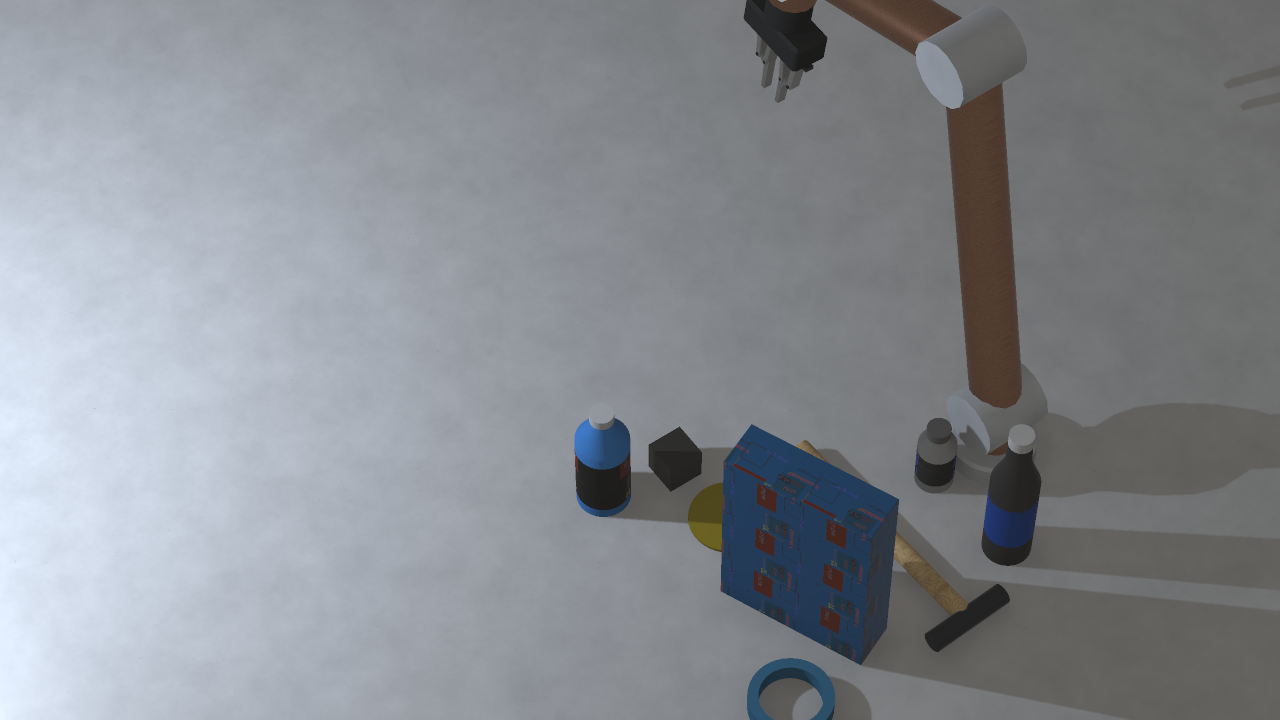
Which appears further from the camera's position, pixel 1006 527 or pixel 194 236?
pixel 194 236

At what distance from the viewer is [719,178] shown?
4522 millimetres

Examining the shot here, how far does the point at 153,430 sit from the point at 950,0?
1.236m

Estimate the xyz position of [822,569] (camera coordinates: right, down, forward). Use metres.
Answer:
(0.208, 0.239, 3.978)

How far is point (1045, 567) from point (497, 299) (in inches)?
30.62

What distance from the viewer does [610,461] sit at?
162.22 inches

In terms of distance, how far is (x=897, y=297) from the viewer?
440.7cm

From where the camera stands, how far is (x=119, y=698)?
4069mm

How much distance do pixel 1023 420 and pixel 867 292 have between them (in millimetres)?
336

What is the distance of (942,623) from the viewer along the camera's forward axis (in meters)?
4.094

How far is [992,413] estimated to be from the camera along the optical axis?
414.6 cm

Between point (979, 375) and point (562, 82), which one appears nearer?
point (979, 375)

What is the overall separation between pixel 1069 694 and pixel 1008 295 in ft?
1.546

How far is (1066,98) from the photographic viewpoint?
4599 millimetres

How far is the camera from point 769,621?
4.125 m

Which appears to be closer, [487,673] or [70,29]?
[487,673]

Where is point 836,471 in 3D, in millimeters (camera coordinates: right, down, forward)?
(221, 125, 3918)
